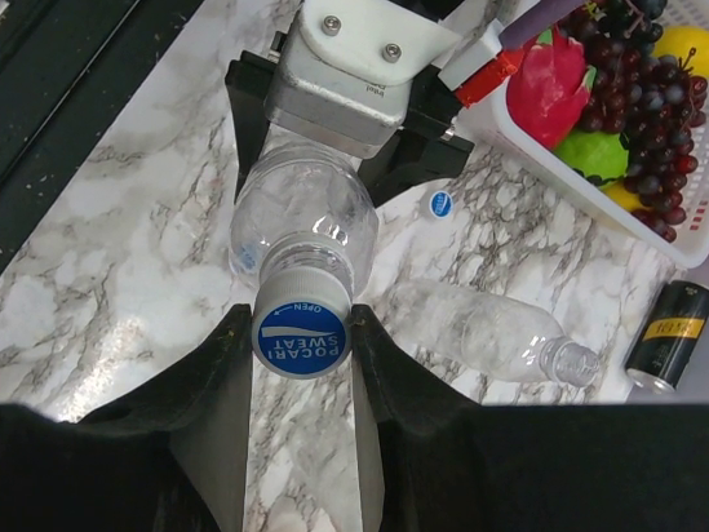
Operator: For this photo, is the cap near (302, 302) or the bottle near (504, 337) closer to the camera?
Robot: The cap
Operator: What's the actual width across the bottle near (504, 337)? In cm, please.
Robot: 6.0cm
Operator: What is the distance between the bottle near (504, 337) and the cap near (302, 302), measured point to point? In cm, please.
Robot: 28.0cm
